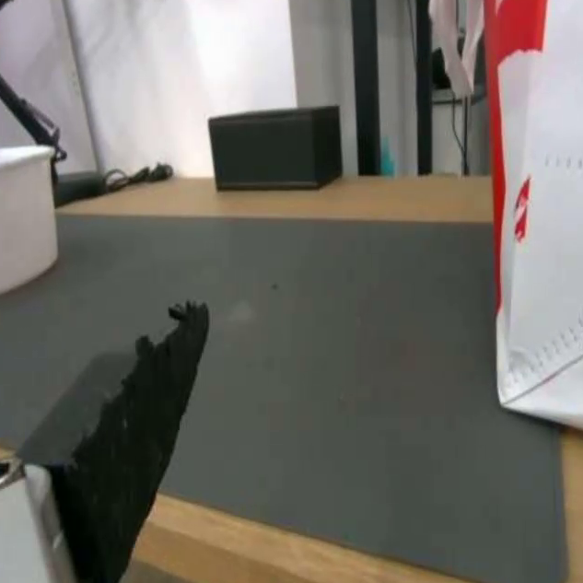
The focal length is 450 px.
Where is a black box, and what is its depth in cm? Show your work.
Pixel: (274, 147)
Endpoints: (213, 155), (340, 146)
Apparent size = sqrt((340 - 213)^2 + (155 - 146)^2) = 127 px
Real size ≈ 22.8 cm
Distance = focal length * real size / apparent size = 450 * 22.8 / 127 = 80.8 cm
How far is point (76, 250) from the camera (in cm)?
57.5
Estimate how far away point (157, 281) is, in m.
0.467
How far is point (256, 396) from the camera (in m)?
0.287
